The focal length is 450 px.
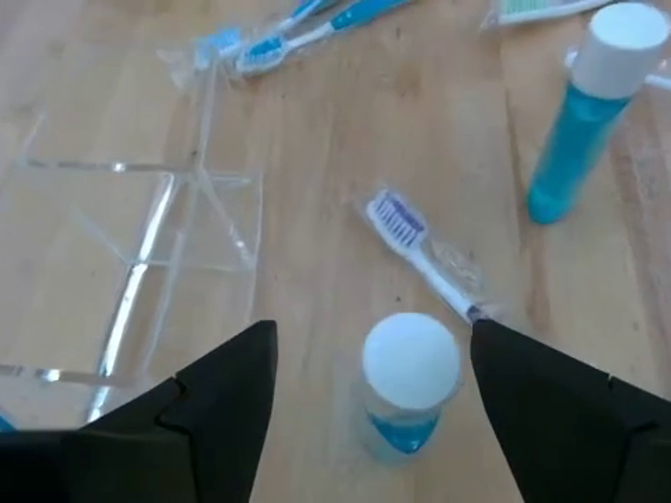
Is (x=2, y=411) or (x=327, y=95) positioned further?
(x=327, y=95)

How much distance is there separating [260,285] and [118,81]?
17.3 centimetres

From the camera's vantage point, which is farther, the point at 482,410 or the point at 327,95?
the point at 327,95

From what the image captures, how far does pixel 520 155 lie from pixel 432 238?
66mm

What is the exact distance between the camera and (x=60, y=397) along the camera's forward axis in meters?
0.196

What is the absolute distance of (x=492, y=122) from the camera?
0.786ft

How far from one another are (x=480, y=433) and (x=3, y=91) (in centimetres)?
34.0

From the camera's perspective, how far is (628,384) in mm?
71

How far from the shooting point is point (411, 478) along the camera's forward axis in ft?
0.557

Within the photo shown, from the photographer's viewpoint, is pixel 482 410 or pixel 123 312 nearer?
pixel 482 410

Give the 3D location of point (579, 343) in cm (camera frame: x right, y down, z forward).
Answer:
(10.0, 3.8, 18.6)

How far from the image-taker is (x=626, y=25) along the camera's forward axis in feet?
0.456

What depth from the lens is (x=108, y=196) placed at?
0.794 feet

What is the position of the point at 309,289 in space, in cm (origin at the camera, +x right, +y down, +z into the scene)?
(-1.2, 1.8, 20.8)

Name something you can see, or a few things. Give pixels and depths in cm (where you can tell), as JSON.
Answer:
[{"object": "wrapped toothbrush", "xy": [429, 261], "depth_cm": 20.1}, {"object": "clear plastic cup", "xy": [119, 266]}, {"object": "white cap", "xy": [411, 383]}]

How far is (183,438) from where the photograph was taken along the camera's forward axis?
5.7 centimetres

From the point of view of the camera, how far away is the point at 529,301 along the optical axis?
0.195m

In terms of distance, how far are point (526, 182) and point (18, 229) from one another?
26.4cm
